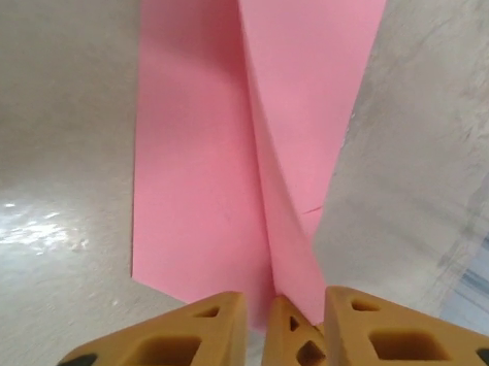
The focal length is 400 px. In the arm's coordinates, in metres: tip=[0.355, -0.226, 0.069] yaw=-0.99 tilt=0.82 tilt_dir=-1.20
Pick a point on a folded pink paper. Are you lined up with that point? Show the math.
Folded pink paper: at (201, 172)
Where the gripper would land if lowered vertically: (159, 202)
Offset right in the picture ≈ 0.015 m
Offset up in the picture ≈ 0.003 m
Picture right, in the arm's axes = (cos(yaw), sin(yaw)) = (cos(-0.99), sin(-0.99)) = (0.549, -0.836)
Picture up, in the arm's axes = (-sin(yaw), cos(yaw)) = (0.836, 0.549)
Move = offset right × picture right + offset up × picture up = 0.015 × (0.549, -0.836) + 0.003 × (0.836, 0.549) = (0.011, -0.011) m
Goal = tip + move = (0.355, -0.226) + (0.011, -0.011) = (0.366, -0.237) m
Distance to move = √(0.011² + (-0.011)²) = 0.016 m
Lined up (within 0.02 m)? 0.016 < 0.02, so yes
